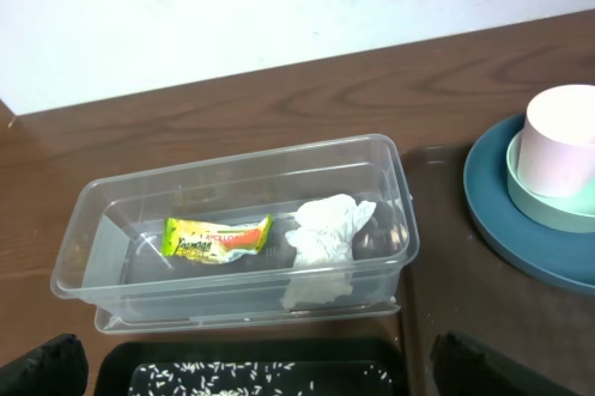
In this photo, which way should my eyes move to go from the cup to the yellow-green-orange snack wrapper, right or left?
left
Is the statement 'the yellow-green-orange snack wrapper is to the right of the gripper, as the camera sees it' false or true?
false
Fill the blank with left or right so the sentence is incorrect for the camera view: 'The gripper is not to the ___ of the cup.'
left
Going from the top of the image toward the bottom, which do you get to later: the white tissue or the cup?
the white tissue
